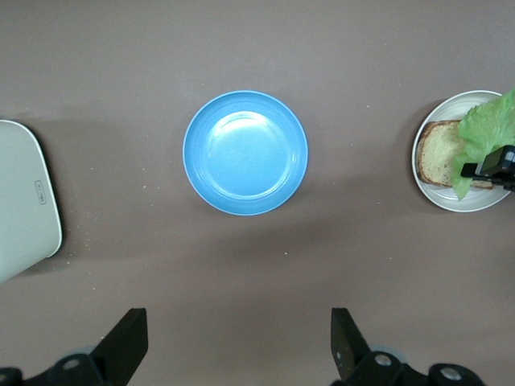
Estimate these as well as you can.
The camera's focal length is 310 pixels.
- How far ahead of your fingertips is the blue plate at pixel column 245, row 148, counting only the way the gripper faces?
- The blue plate is 36.0 cm ahead.
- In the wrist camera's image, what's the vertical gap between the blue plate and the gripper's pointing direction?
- I'd say 11.0 cm up.
